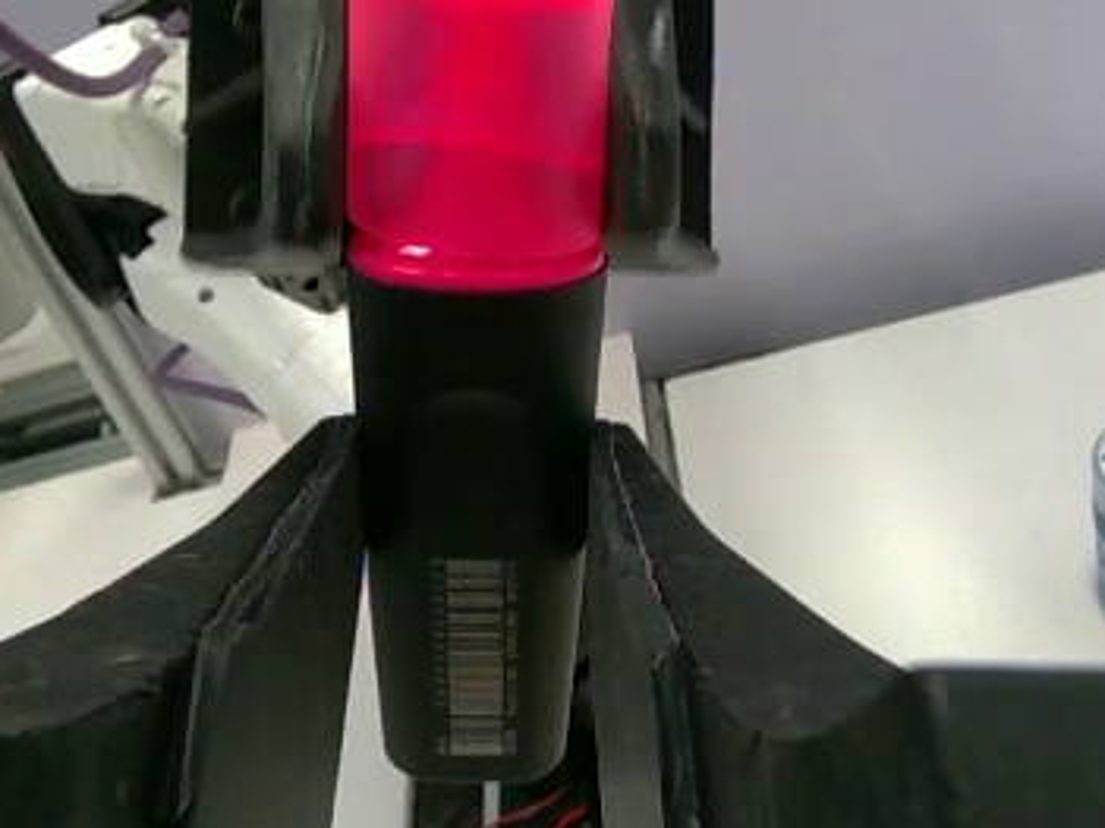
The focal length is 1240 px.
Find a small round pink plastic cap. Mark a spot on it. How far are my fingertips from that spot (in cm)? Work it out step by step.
Where the fingertips would meet: pixel (472, 452), depth ≈ 14.9 cm
Small round pink plastic cap: pixel (476, 11), depth ≈ 11.3 cm
Forward = object depth - fingertip depth = 11.3 - 14.9 = -3.6 cm
Right of the fingertips ≈ 0.2 cm
Down from the fingertips ≈ -4.5 cm
Total distance = √(forward² + right² + down²) = √((-3.6)² + 0.2² + (-4.5)²) = 5.8 cm
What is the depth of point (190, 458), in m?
0.789
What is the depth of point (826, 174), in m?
0.724
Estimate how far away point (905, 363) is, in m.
0.691
